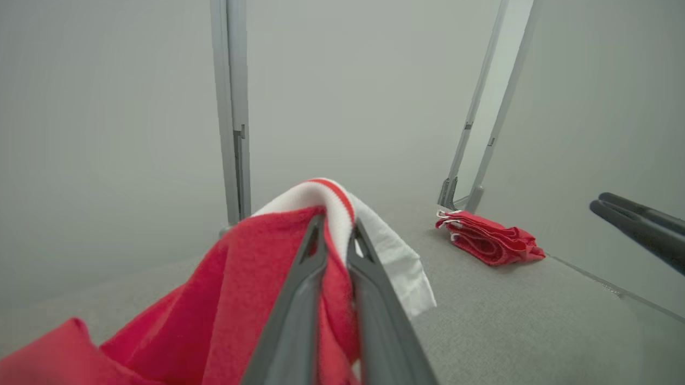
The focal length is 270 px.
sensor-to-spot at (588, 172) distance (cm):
81
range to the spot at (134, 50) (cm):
46
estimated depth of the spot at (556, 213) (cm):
90
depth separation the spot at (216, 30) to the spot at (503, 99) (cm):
49
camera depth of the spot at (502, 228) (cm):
45
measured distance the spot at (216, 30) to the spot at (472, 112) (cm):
102
